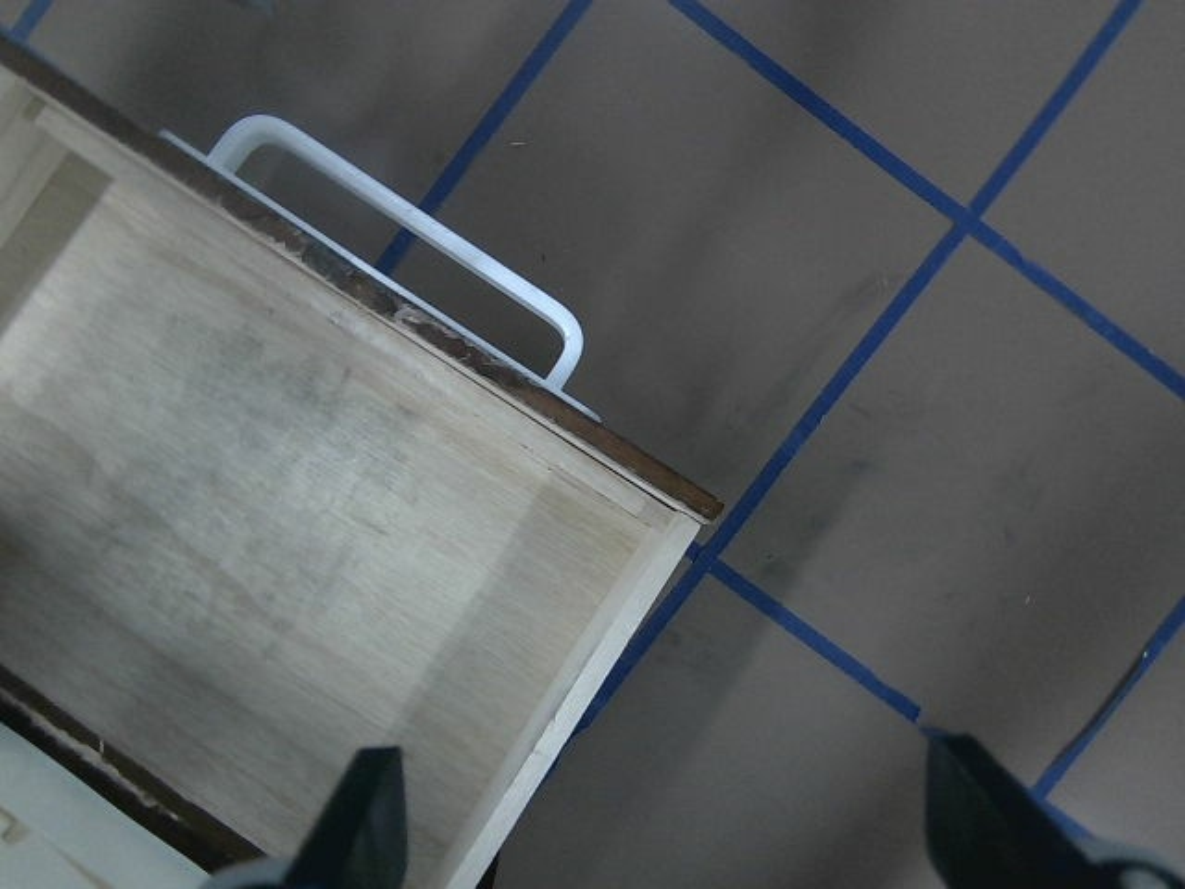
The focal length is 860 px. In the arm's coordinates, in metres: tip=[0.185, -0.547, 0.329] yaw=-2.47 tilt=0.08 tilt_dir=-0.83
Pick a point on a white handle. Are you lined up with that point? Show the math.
White handle: at (256, 130)
Spot straight below the gripper: (632, 588)
Gap right in the picture ≈ -0.146 m
Gap up in the picture ≈ 0.185 m
Picture right, in the arm's axes = (cos(yaw), sin(yaw)) = (cos(-2.47), sin(-2.47)) = (-0.783, -0.622)
Picture up, in the arm's axes = (-sin(yaw), cos(yaw)) = (0.622, -0.783)
Move = gap right × picture right + gap up × picture up = -0.146 × (-0.783, -0.622) + 0.185 × (0.622, -0.783) = (0.229, -0.054) m
New position = tip + move = (0.185, -0.547) + (0.229, -0.054) = (0.414, -0.601) m
Distance to move = √(0.229² + (-0.054)²) = 0.235 m
Lined up (within 0.02 m)? 0.235 ≥ 0.02, so no
